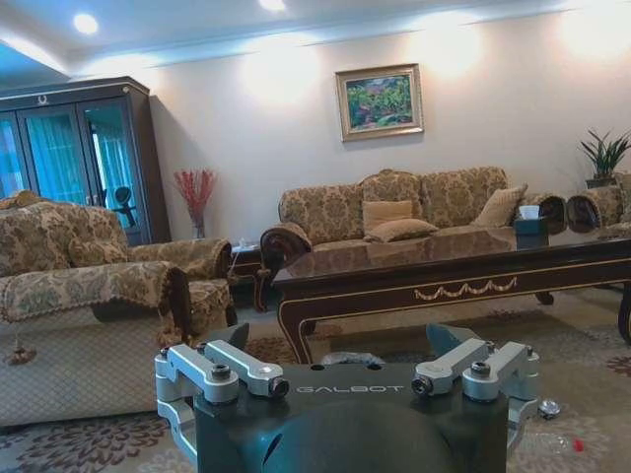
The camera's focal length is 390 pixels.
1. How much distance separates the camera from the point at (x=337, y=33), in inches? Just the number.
149.3
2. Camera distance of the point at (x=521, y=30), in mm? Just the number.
3786
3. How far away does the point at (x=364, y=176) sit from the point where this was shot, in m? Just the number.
3.921
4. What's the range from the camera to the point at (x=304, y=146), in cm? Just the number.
389.7
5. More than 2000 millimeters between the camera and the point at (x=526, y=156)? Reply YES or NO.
YES
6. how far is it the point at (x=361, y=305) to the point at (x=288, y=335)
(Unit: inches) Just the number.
14.2
